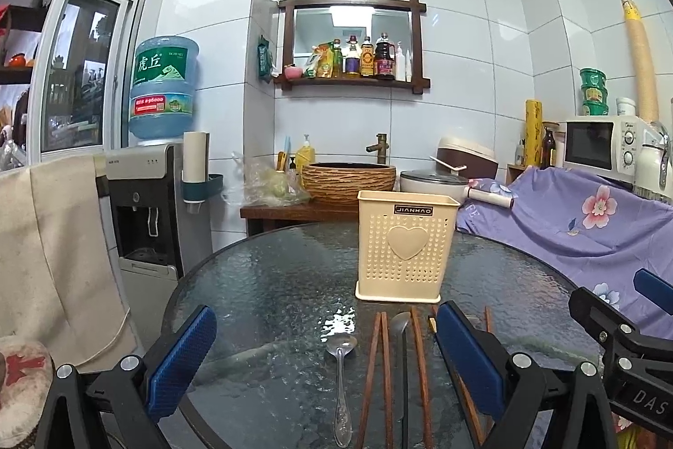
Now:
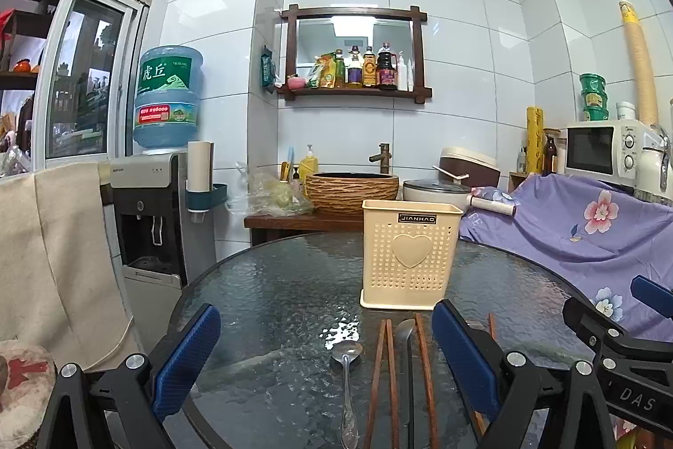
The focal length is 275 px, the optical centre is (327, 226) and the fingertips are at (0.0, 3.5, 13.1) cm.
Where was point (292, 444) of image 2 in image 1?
[285, 439]
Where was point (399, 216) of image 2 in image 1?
[395, 207]
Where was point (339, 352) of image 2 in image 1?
[334, 345]
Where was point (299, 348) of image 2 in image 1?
[293, 340]
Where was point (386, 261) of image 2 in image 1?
[381, 252]
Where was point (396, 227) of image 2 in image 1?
[392, 218]
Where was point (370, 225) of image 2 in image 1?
[365, 217]
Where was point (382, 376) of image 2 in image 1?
[377, 370]
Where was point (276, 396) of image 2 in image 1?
[270, 390]
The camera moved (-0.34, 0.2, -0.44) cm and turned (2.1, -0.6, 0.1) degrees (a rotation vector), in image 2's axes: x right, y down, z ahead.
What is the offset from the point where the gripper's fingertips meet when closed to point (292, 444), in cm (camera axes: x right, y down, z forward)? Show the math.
In image 1: (285, 439)
Lens distortion: too large to triangulate
Depth: about 17.6 cm
Right of the camera: about -3.0 cm
Down from the camera: about 18.5 cm
From the fingertips = (right, down, depth) - fingertips = (-3.0, 18.5, 17.6) - (0.0, 3.5, 13.1) = (-3.0, 15.0, 4.5) cm
Would the fingertips close on that exact spot? no
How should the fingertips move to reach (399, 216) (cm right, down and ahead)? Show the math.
In image 1: (395, 207)
Lens distortion: small
Without the rotation = (395, 207) rotated by (-2.1, 0.6, -0.1) degrees = (398, 217)
Shift in x = 398 - 399 = -1 px, too small to triangulate
Depth: about 36.3 cm
Right of the camera: about 9.8 cm
Down from the camera: about -1.4 cm
From the fingertips = (right, down, depth) - fingertips = (9.8, -1.4, 36.3) - (0.0, 3.5, 13.1) = (9.8, -4.9, 23.2) cm
Would the fingertips close on that exact spot? no
